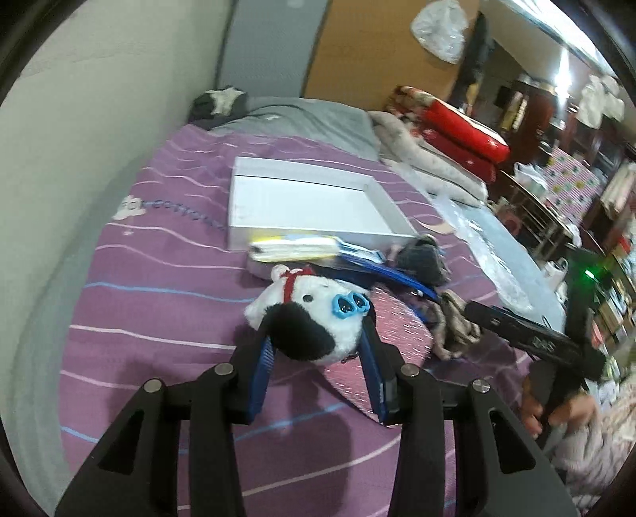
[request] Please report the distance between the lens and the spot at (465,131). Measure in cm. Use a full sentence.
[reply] The range from the camera to the spot at (465,131) is 69.6 centimetres.
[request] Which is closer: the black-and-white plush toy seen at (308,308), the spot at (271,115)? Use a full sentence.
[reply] Checking the black-and-white plush toy seen at (308,308) against the spot at (271,115), the one with less depth is the black-and-white plush toy seen at (308,308).
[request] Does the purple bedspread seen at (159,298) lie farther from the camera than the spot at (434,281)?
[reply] No
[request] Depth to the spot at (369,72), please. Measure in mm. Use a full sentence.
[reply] Measured from the camera, the spot at (369,72) is 917 millimetres away.
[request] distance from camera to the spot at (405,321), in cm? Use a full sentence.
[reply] Relative to the camera, the spot at (405,321) sits at a depth of 19.1 centimetres.
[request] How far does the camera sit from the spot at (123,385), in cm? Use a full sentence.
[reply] The camera is separated from the spot at (123,385) by 11.3 centimetres.
